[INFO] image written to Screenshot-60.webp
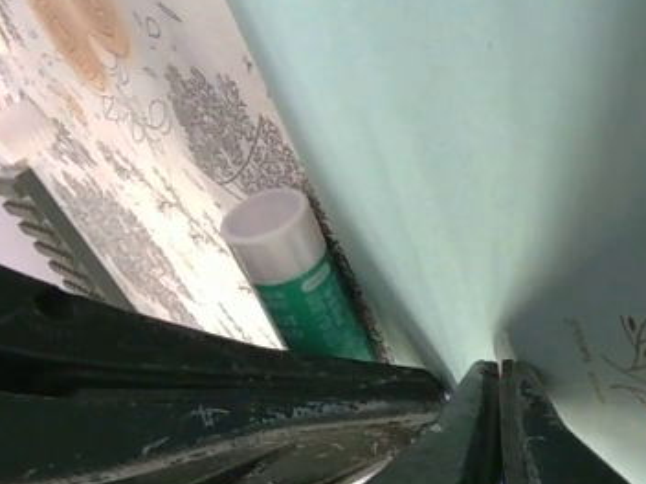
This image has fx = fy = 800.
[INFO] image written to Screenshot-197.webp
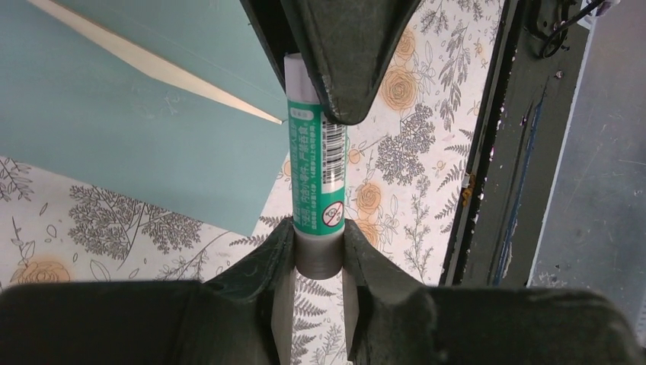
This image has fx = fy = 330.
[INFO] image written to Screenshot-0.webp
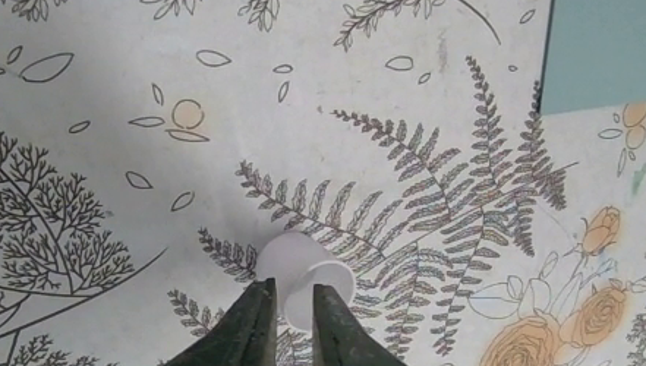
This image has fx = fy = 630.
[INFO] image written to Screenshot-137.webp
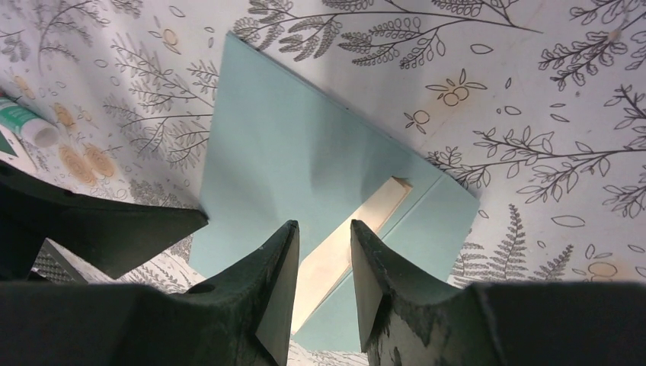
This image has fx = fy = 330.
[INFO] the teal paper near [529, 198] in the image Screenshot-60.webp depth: 11 cm
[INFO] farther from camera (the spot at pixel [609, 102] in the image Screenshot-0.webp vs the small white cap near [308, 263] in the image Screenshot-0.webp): the spot at pixel [609, 102] in the image Screenshot-0.webp
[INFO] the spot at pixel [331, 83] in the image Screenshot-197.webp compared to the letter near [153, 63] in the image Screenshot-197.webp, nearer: the spot at pixel [331, 83] in the image Screenshot-197.webp
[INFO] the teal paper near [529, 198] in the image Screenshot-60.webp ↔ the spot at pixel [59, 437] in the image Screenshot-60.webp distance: 9 cm
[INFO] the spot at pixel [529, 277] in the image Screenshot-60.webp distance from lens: 13 cm
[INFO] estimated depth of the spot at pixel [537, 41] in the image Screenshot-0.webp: 19 cm
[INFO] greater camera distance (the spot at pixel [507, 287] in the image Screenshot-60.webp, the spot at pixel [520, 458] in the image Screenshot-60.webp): the spot at pixel [507, 287] in the image Screenshot-60.webp
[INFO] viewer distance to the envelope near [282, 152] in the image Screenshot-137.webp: 17 cm
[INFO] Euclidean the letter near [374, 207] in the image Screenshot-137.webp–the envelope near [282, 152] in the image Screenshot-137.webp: 5 cm
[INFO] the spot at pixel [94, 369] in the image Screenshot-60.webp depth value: 16 cm
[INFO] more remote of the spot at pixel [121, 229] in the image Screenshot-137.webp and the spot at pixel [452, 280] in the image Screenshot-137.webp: the spot at pixel [121, 229] in the image Screenshot-137.webp
